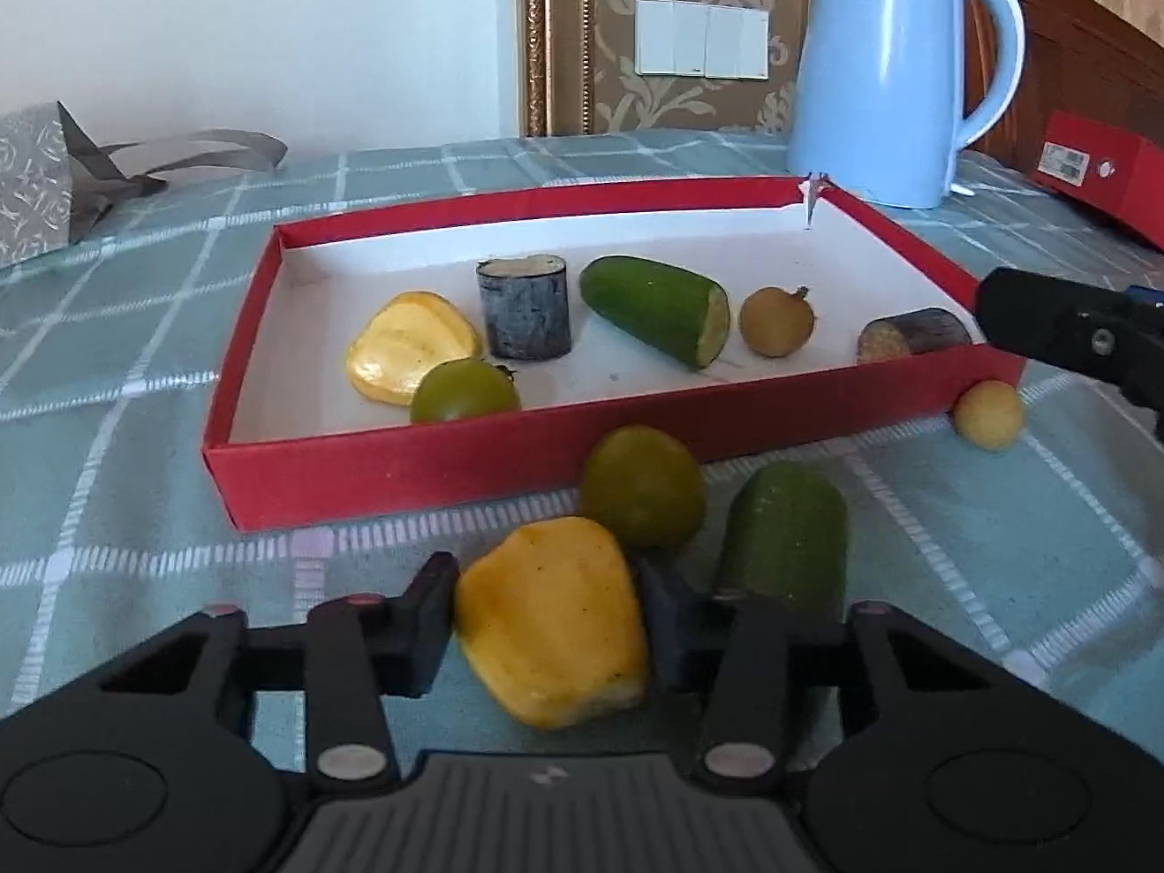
Question: After img = np.fliplr(img), which side of the green round fruit located at (464, 390) is the blue kettle on, right or left?
(A) left
(B) right
Answer: (A) left

Question: Would a stick that only spans the distance from the camera to the brown longan be long enough to touch the blue kettle from the camera?
(A) yes
(B) no
Answer: (B) no

Question: Which side edge of the image, right or left, would the small yellow fruit located at (988, 414) reach first if pushed sideways along the shortest route out?
(A) right
(B) left
Answer: (A) right

Question: Which direction, right or left, should a viewer glance to move from the brown longan over to the green round fruit located at (464, 390) in this picture?
(A) left
(B) right
Answer: (A) left

Question: Would a leftward swipe starting at the dark cane stub, as seen by the camera, head toward the blue kettle?
(A) yes
(B) no
Answer: (B) no

Question: If a grayscale depth render shows close things white and distant things black, which would be blacker, the brown longan or the blue kettle?
(A) the brown longan
(B) the blue kettle
Answer: (B) the blue kettle

